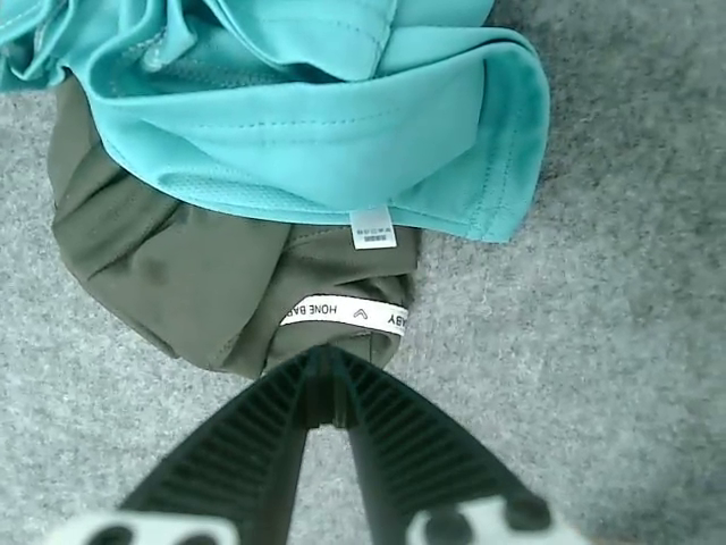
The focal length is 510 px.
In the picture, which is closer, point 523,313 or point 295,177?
point 295,177

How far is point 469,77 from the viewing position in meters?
0.163

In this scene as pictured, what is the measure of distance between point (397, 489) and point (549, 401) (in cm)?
14.5

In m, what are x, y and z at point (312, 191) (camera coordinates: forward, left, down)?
(0.151, 0.014, -0.024)

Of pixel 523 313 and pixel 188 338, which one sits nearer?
pixel 188 338

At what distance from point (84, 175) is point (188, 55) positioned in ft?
0.175

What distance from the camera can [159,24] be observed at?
131 millimetres

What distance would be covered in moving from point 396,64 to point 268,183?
0.050 meters

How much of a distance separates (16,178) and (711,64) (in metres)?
0.262

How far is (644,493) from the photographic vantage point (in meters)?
0.215

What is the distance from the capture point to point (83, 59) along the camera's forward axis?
0.496 ft

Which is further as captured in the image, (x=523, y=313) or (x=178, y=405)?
(x=178, y=405)

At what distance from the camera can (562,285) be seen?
0.651 ft

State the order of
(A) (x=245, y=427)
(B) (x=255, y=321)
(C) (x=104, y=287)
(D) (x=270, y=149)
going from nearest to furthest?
(A) (x=245, y=427) → (D) (x=270, y=149) → (C) (x=104, y=287) → (B) (x=255, y=321)

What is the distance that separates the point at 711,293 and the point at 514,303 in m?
0.073

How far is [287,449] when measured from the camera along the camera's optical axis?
0.098 meters

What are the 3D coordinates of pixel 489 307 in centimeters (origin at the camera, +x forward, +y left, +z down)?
(20.3, -5.1, 1.3)

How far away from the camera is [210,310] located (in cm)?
17.5

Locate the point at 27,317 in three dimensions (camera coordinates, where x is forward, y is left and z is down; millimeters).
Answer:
(222, 144, 19)

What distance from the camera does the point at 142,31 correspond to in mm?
130

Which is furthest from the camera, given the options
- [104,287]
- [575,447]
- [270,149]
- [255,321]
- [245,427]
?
[575,447]

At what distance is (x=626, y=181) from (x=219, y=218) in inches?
5.69

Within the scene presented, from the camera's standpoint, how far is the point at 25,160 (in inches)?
8.00
